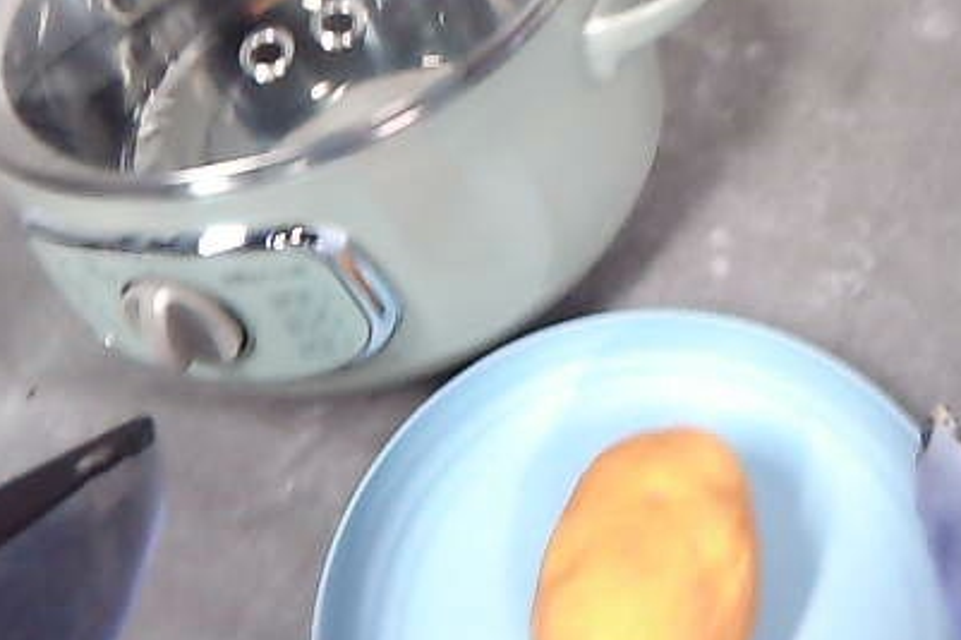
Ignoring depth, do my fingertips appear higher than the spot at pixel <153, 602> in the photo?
yes
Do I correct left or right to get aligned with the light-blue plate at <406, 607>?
left
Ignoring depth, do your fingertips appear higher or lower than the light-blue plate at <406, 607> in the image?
higher
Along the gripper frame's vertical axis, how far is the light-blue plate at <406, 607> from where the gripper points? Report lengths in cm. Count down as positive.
16.6
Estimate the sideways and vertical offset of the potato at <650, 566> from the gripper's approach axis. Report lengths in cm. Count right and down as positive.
[2.9, 11.3]
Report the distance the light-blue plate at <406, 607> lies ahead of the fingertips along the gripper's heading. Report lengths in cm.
16.9
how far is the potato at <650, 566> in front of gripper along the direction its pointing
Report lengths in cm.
12.1
